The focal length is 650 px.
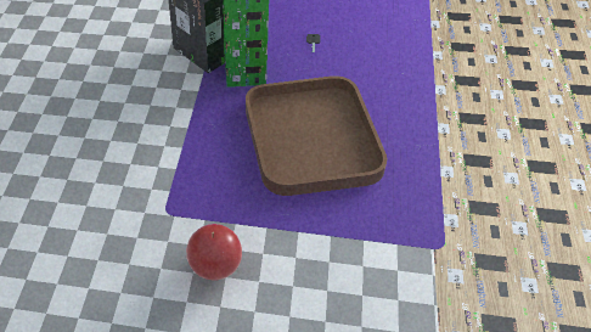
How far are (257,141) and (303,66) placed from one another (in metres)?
0.234

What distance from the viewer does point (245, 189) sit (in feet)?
3.318

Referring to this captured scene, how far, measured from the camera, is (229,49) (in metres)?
1.098

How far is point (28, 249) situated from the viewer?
911mm

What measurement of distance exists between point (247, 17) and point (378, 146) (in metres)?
0.295

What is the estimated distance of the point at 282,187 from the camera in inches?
39.09

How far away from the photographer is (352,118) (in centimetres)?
112.2

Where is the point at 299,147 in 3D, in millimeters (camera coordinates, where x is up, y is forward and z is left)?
(30, 1071, -6)

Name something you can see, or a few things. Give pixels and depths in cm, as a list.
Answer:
- tray [314,136]: 108.9 cm
- box [246,26]: 106.7 cm

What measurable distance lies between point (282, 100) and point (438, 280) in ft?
3.249

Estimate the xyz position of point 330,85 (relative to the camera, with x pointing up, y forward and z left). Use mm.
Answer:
(142, 1165, -60)

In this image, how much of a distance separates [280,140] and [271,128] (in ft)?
0.102

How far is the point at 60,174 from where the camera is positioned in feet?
3.308

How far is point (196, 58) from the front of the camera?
1186mm

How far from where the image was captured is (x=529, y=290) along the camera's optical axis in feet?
6.319
